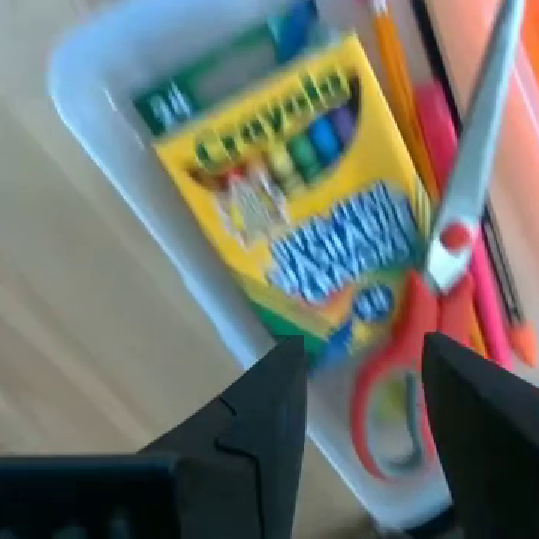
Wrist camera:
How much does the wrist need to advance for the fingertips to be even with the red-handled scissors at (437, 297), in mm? 69
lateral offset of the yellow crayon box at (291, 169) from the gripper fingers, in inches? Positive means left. 0.9
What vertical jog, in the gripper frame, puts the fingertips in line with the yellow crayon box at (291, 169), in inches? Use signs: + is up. 1.2
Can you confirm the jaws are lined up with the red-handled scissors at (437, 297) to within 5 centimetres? yes
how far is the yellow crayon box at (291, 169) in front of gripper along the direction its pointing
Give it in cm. 6.1
